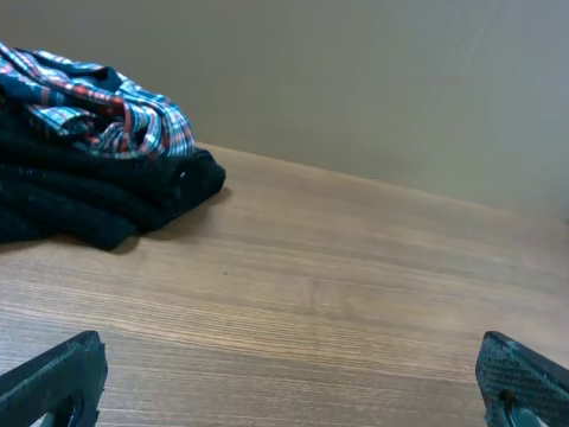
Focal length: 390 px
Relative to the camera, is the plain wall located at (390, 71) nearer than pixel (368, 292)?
No.
